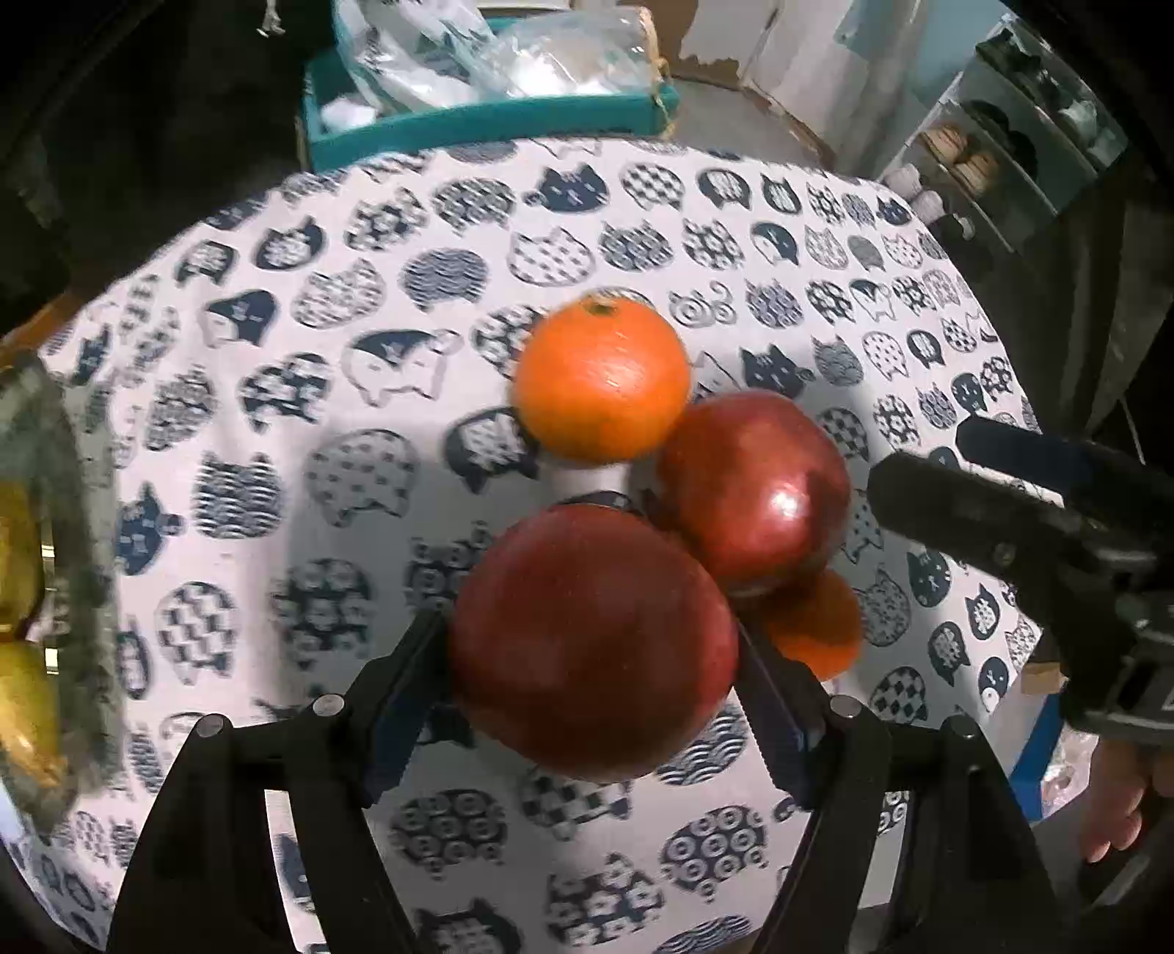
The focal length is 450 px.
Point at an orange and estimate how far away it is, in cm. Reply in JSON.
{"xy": [601, 377], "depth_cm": 13.4}
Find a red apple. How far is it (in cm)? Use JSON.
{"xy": [592, 641], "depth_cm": 8.2}
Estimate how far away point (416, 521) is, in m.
0.155
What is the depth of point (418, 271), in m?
0.180
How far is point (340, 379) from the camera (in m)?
0.159
